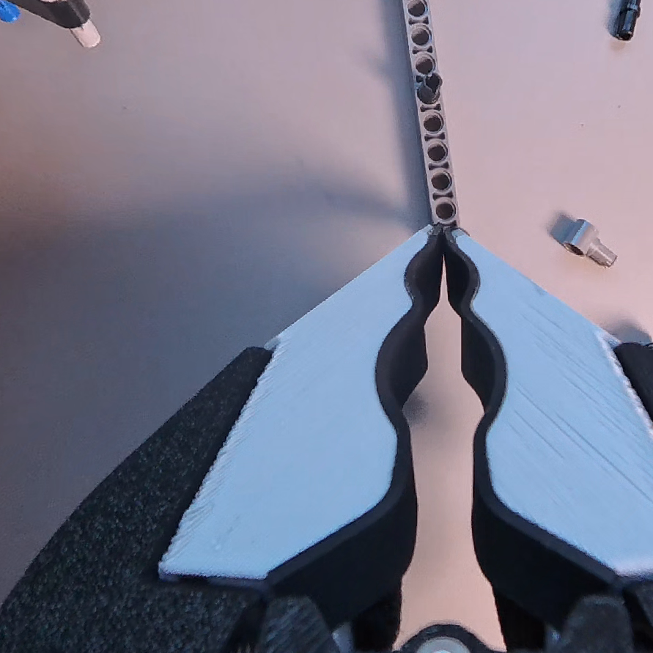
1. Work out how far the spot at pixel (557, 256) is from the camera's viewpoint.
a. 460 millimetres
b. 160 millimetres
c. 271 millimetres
b.
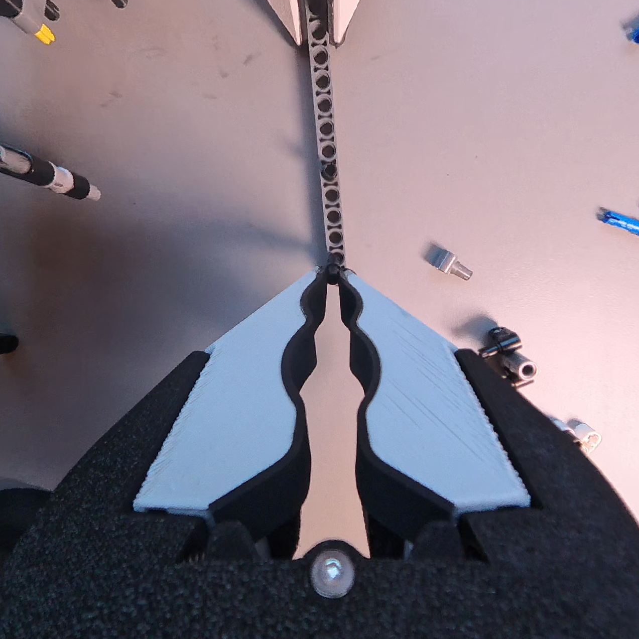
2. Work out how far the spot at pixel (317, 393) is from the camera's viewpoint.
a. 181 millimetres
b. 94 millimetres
a.
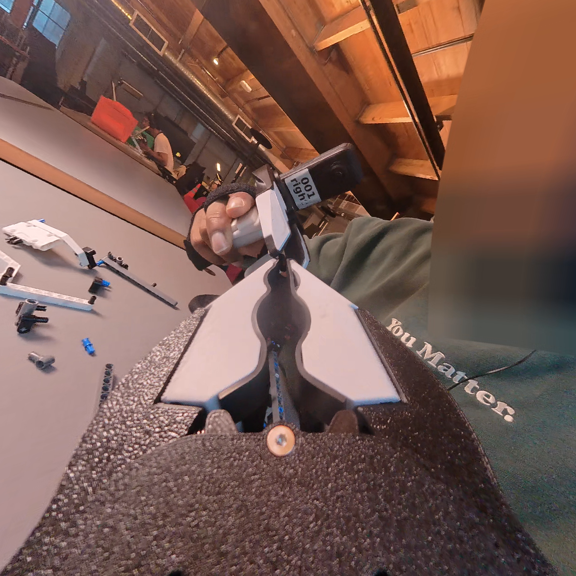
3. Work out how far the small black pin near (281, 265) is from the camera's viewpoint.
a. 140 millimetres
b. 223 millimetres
a.
